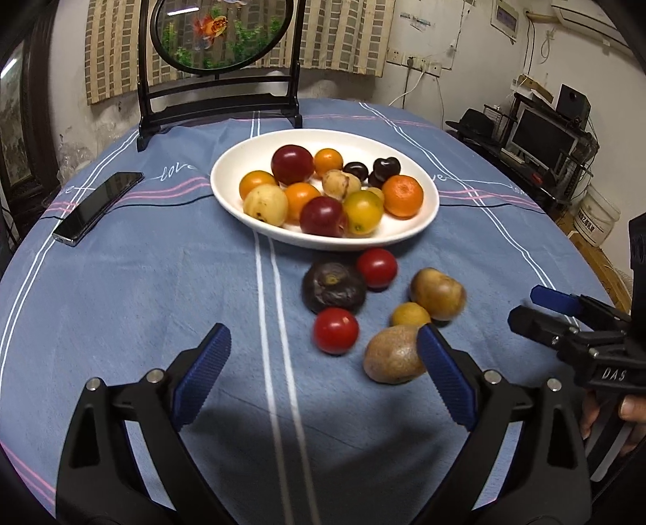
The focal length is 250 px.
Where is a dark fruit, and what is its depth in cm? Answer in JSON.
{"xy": [333, 287], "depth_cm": 16.4}
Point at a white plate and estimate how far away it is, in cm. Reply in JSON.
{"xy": [428, 210], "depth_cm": 23.6}
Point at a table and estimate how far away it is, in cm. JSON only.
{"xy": [121, 283], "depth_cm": 16.1}
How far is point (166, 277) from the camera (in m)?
0.174
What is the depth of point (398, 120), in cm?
54.1
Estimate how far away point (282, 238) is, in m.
0.187
